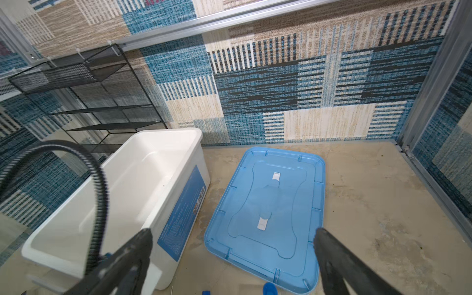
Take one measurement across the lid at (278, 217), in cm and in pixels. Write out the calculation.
Real size ≈ 33.9 cm
Edge pixels: (253, 274), (307, 153)
Size in the image = √((307 - 253)² + (274 - 153)²) = 133 px
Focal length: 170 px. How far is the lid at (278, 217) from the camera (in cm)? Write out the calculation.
Distance from the camera = focal length · real size / size in the image = 170 · 33.9 / 133 = 43.3 cm
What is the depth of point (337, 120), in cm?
53.2
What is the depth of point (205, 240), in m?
0.386
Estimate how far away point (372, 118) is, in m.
0.505
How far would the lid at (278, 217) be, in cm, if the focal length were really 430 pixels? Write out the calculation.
Distance from the camera = focal length · real size / size in the image = 430 · 33.9 / 133 = 109.6 cm
